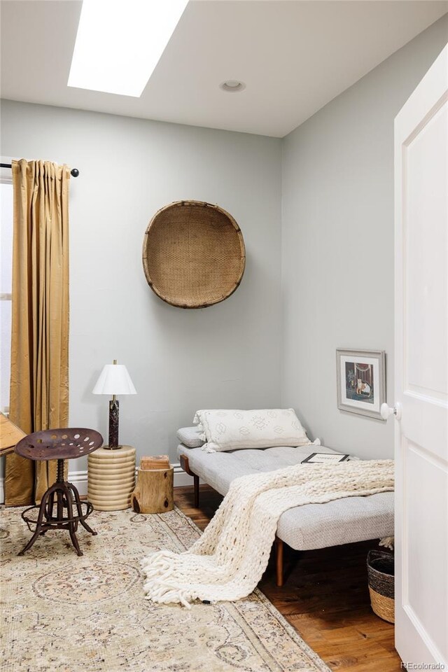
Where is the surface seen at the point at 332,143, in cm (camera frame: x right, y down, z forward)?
(74, -131, 379)

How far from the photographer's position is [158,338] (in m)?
4.16

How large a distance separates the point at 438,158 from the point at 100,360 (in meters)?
2.90

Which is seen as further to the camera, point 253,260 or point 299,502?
point 253,260

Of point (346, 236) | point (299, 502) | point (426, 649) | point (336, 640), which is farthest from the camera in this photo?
point (346, 236)

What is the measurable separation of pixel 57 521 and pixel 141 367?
1.42 meters

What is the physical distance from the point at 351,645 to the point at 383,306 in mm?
1829

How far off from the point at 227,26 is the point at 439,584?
2.71 m

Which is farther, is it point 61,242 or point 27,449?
point 61,242

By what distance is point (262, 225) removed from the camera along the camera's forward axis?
4480 mm

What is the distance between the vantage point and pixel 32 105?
3.85 metres

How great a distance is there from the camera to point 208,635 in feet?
6.84

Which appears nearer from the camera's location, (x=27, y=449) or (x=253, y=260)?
(x=27, y=449)

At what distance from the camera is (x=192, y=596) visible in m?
2.35

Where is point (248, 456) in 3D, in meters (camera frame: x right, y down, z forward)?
(0.15, 0.75, 3.46)

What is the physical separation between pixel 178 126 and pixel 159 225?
0.80 meters

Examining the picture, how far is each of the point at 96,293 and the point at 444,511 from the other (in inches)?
118

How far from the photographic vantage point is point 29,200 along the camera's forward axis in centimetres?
374

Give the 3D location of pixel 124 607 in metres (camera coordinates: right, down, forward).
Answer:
(-0.41, 1.12, 2.28)

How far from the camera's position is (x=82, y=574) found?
2.62 m

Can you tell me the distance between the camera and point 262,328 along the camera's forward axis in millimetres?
4465

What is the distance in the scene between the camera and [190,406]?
4246 mm

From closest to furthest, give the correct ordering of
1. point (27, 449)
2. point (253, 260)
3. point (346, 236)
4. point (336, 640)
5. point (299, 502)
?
point (336, 640) → point (299, 502) → point (27, 449) → point (346, 236) → point (253, 260)
